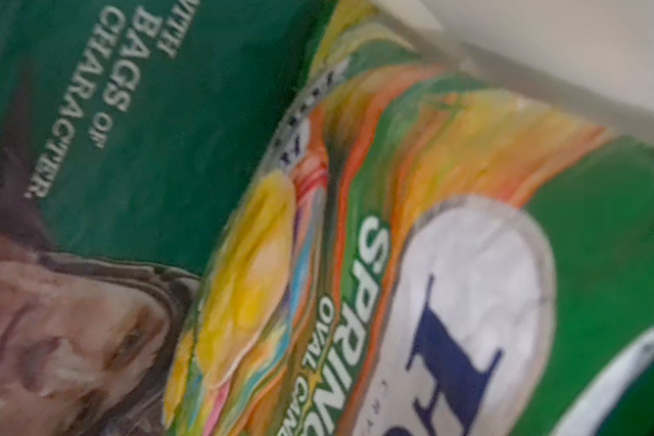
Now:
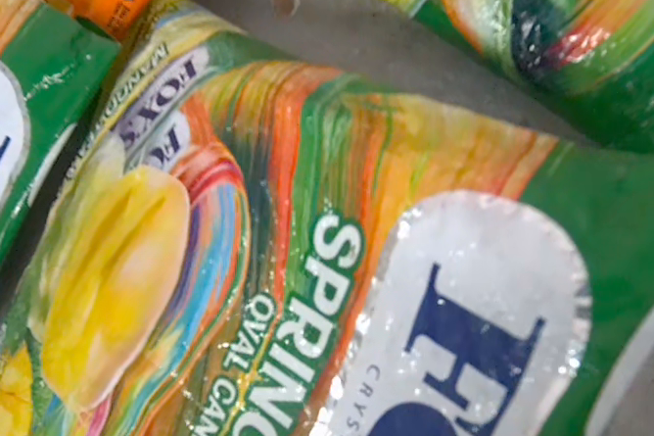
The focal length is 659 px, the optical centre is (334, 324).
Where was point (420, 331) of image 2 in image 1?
moved
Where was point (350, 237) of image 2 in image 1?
moved
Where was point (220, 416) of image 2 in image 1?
moved
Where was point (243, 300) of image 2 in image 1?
moved
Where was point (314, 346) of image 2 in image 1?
moved
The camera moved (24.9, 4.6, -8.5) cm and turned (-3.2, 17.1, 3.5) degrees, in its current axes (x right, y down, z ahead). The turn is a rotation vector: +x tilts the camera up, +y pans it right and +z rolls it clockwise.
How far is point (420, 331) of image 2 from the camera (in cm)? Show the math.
Match in image 1: it moved, so can't triangulate
Depth by eye ~ 10.0 cm
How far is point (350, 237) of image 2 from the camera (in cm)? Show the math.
Match in image 1: it moved, so can't triangulate
Depth by eye ~ 11.3 cm
